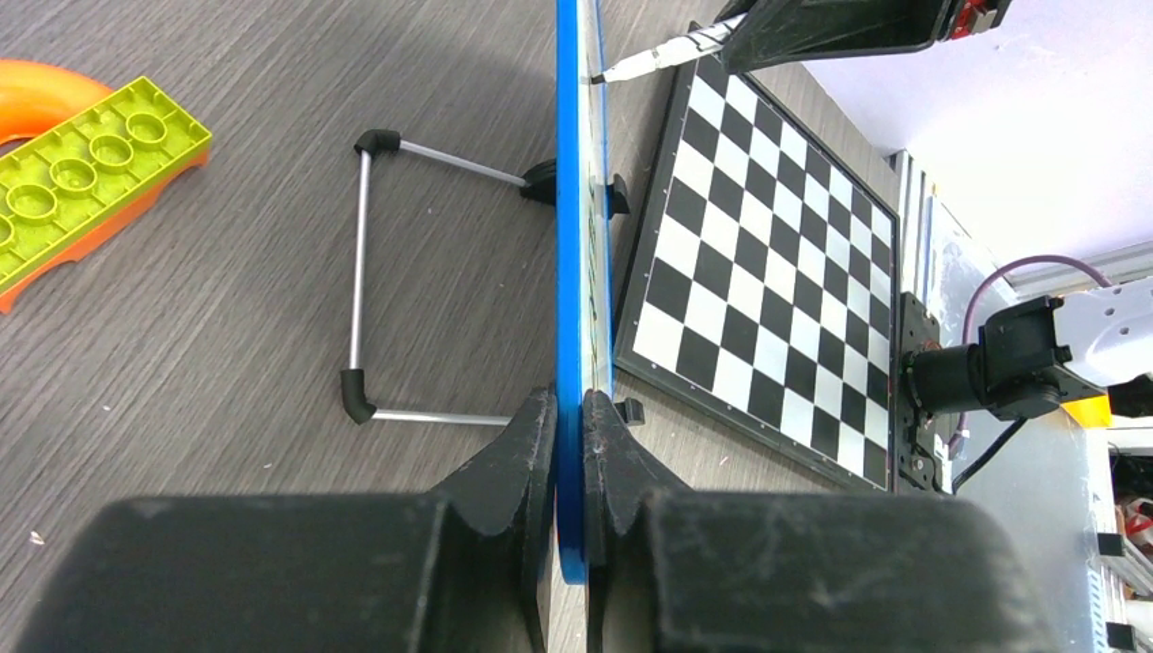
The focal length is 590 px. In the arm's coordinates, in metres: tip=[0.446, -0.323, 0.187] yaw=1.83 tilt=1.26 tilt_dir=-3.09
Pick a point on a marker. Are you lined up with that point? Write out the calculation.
Marker: at (702, 41)
Where the gripper would land if lowered straight down: (382, 461)
Gap right in the picture ≈ 0.061 m
Gap up in the picture ≈ 0.150 m
Picture right, in the arm's axes = (cos(yaw), sin(yaw)) = (cos(1.83), sin(1.83)) = (-0.256, 0.967)
Picture up, in the arm's axes = (-sin(yaw), cos(yaw)) = (-0.967, -0.256)
Move = gap right × picture right + gap up × picture up = 0.061 × (-0.256, 0.967) + 0.150 × (-0.967, -0.256) = (-0.161, 0.021) m
Target = tip + move = (0.446, -0.323) + (-0.161, 0.021) = (0.285, -0.302) m
Length of the move = √((-0.161)² + 0.021²) = 0.162 m
Lined up (within 0.02 m)? 0.162 ≥ 0.02, so no
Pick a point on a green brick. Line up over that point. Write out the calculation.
Green brick: at (78, 173)
Where the gripper would land if lowered straight down: (382, 461)
Gap right in the picture ≈ -0.133 m
Gap up in the picture ≈ 0.092 m
Picture right, in the arm's axes = (cos(yaw), sin(yaw)) = (cos(1.83), sin(1.83)) = (-0.256, 0.967)
Picture up, in the arm's axes = (-sin(yaw), cos(yaw)) = (-0.967, -0.256)
Move = gap right × picture right + gap up × picture up = -0.133 × (-0.256, 0.967) + 0.092 × (-0.967, -0.256) = (-0.055, -0.152) m
Target = tip + move = (0.446, -0.323) + (-0.055, -0.152) = (0.391, -0.475) m
Length of the move = √((-0.055)² + (-0.152)²) = 0.162 m
Lined up before the move (within 0.02 m)? 0.162 ≥ 0.02, so no
